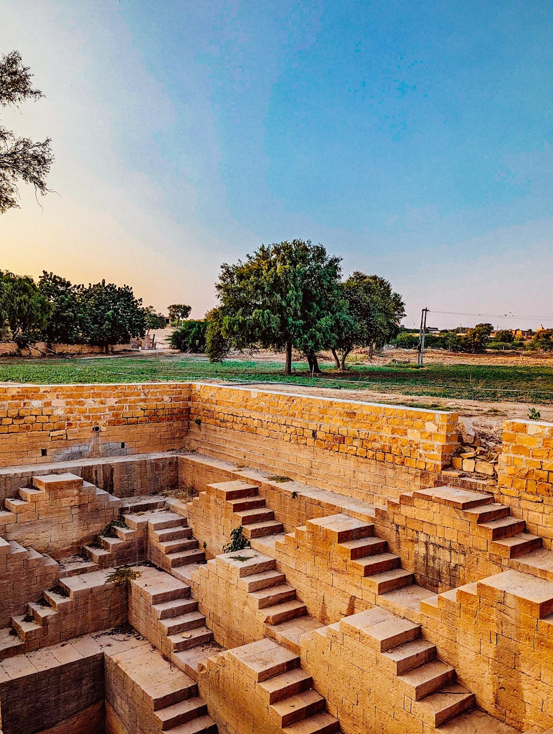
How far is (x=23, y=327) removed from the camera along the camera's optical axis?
38559 mm

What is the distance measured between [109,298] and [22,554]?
43.1 m

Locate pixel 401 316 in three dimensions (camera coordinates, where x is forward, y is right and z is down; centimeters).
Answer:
(4277, 1005, -403)

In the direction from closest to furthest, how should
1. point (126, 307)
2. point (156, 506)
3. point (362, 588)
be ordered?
point (362, 588)
point (156, 506)
point (126, 307)

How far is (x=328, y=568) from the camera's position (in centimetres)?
676

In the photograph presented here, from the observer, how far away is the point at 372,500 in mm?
7744

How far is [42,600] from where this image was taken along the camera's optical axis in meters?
8.51

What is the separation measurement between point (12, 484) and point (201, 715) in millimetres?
5139

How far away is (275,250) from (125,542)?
17.9 meters

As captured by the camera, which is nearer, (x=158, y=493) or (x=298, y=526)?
(x=298, y=526)

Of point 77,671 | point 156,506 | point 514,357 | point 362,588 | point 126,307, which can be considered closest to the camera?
point 362,588

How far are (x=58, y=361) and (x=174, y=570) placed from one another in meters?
26.5

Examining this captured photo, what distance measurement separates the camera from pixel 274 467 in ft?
31.6

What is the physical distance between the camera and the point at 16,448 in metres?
10.1

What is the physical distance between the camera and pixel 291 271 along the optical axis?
23462 millimetres

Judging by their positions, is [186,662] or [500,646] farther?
[186,662]

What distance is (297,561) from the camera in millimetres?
7223

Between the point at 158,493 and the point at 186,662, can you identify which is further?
the point at 158,493

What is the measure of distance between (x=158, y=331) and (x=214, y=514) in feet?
233

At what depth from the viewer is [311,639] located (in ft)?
19.6

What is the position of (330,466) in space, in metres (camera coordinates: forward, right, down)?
(8.52, 0.86, 1.61)

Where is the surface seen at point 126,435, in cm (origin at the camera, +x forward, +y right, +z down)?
(1127, -315, 144)

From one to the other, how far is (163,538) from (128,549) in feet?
2.12
